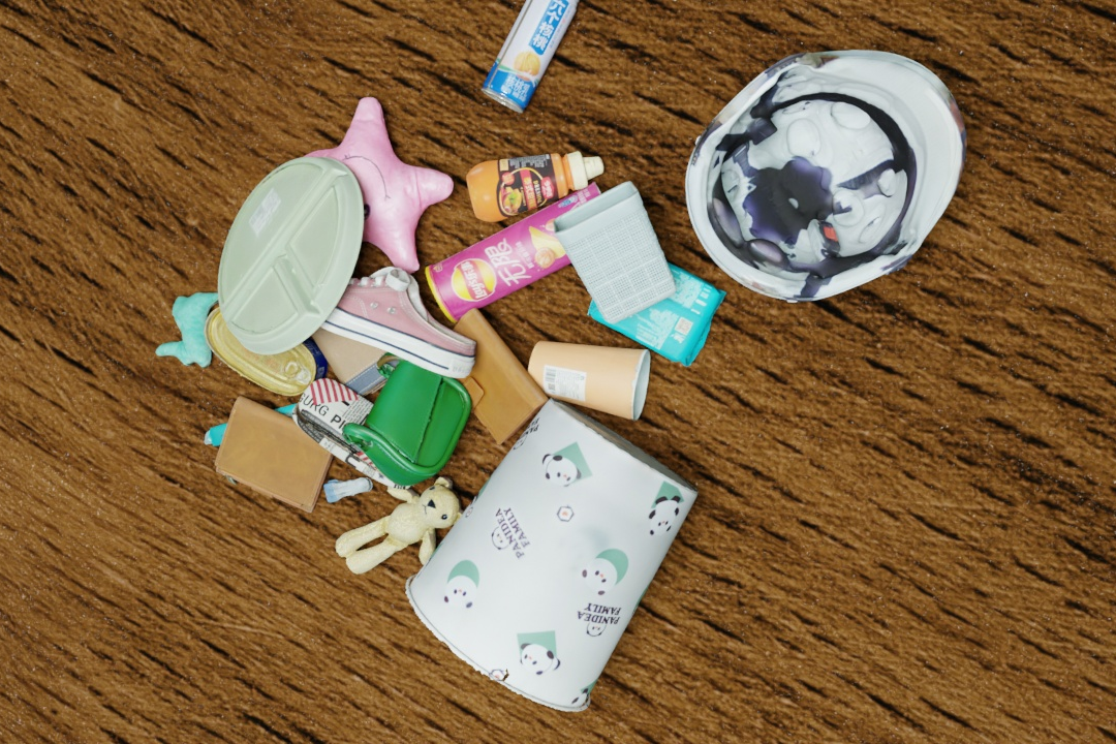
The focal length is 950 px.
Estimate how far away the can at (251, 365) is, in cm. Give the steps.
Edges: (205, 332), (326, 374)
True size ≈ 15.2 cm
Apparent size = √((326 − 205)² + (374 − 332)²) = 128 px
Distance from the camera = focal length × true size ÷ apparent size = 950 × 15.2 ÷ 128 = 112.8 cm
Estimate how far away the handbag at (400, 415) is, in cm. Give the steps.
Edges: (458, 379), (379, 471)
True size ≈ 13.3 cm
Apparent size = √((458 − 379)² + (471 − 379)²) = 121 px
Distance from the camera = focal length × true size ÷ apparent size = 950 × 13.3 ÷ 121 = 104.4 cm
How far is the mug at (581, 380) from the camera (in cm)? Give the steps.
Edges: (528, 364), (648, 385)
True size ≈ 13.4 cm
Apparent size = √((648 − 528)² + (385 − 364)²) = 122 px
Distance from the camera = focal length × true size ÷ apparent size = 950 × 13.4 ÷ 122 = 104.3 cm
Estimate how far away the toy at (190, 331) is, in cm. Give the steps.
Edges: (201, 292), (201, 367)
True size ≈ 9.1 cm
Apparent size = 367 − 292 = 75 px
Distance from the camera = focal length × true size ÷ apparent size = 950 × 9.1 ÷ 75 = 115.3 cm
